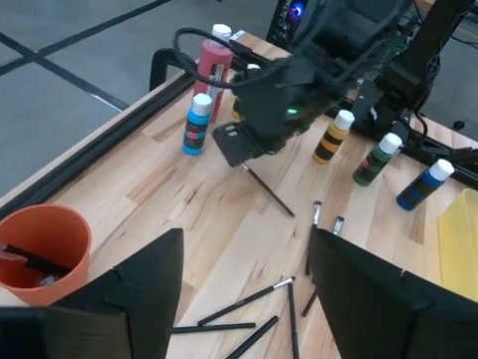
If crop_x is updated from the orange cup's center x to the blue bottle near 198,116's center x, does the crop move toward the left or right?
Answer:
right
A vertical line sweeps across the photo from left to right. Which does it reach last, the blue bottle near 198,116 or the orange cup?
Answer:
the blue bottle
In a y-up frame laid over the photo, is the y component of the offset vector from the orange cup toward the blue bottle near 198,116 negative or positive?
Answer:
positive
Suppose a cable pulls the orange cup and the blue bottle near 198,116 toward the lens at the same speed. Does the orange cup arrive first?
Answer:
yes
